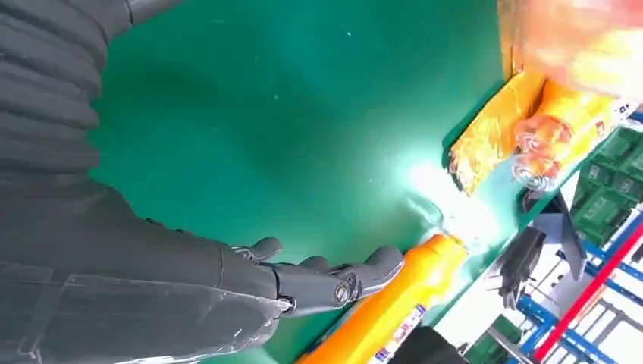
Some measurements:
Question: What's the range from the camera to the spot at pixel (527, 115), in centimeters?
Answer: Estimated at 43.5 cm.

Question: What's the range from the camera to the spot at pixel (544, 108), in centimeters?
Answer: Estimated at 40.7 cm.

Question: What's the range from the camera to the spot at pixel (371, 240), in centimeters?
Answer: Estimated at 38.1 cm.

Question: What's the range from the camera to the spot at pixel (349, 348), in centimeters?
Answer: Estimated at 36.6 cm.

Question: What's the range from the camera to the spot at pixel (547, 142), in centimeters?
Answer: Estimated at 40.8 cm.

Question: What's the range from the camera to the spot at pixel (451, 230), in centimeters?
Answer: Estimated at 42.5 cm.

